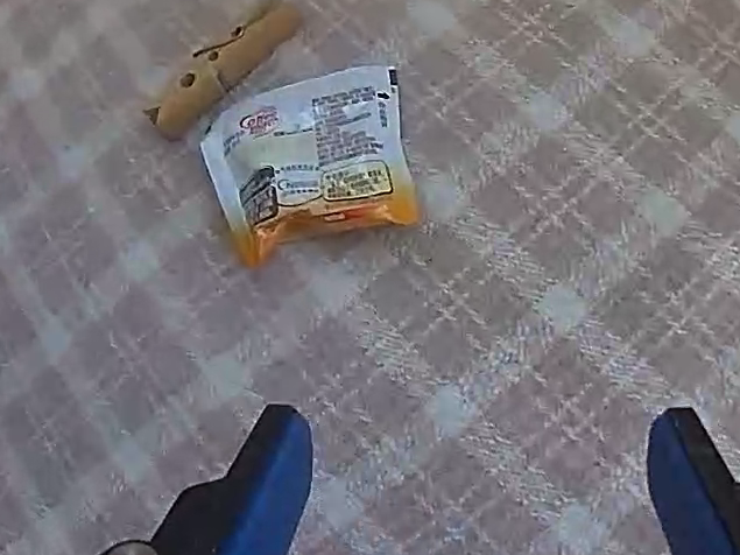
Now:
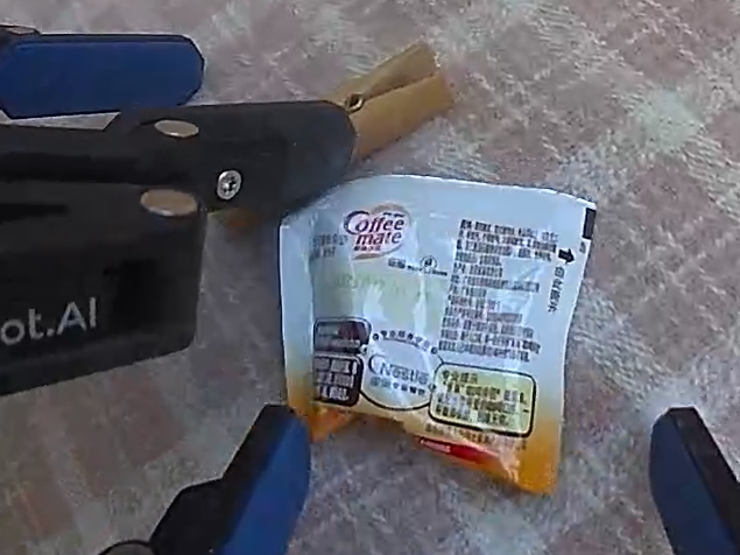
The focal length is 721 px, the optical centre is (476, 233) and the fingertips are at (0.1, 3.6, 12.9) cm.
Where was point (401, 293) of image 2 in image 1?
[287, 147]
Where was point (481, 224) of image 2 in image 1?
[325, 97]
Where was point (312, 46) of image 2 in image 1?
out of view
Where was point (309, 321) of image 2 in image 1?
[234, 189]
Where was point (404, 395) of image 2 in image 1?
[306, 195]
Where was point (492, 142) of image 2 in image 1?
[321, 45]
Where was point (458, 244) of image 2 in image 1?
[313, 111]
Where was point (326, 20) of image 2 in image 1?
out of view
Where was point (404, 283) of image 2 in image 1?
[288, 142]
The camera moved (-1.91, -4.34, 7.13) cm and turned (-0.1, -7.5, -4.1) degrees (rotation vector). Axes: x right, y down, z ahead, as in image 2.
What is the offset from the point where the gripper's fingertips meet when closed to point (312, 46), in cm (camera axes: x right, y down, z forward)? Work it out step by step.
Same point in image 1: out of view, so can't triangulate
Depth by eye ≈ 16.8 cm
Right of the camera ≈ -4.0 cm
Down from the camera ≈ -4.5 cm
From the fingertips = (right, down, depth) − fingertips = (-4.0, -4.5, 16.8) − (0.1, 3.6, 12.9) = (-4.1, -8.1, 3.9) cm
Would the fingertips close on that exact spot? no
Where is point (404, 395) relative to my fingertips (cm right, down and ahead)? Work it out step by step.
Same point in image 1: (306, 195)
Lens distortion: small
Corrected for the turn = (306, 195) rotated by (0.1, 7.5, 4.1) degrees = (406, 186)
Parallax in y = 186 − 395 = -209 px
Pixels from centre = 186 − 233 = -47 px
Depth = (focal length × move down − pixels from centre × move ahead) ÷ parallax = (721 × (-4.34) − (-47) × 7.13) ÷ (-209) = (-3129.14 − (-335.11)) ÷ (-209) = -2794.03 ÷ (-209) = 13.4 cm
Right of the camera = (x − centre x) × depth ÷ focal length = (404 − 476) × 13.4 ÷ 721 = -1.3 cm
Down from the camera = (y − centre y) × depth ÷ focal length = (395 − 233) × 13.4 ÷ 721 = 3.0 cm
From the fingertips = (right, down, depth) − fingertips = (-1.3, 3.0, 13.4) − (0.1, 3.6, 12.9) = (-1.4, -0.6, 0.5) cm
Would the fingertips close on that exact spot? maybe
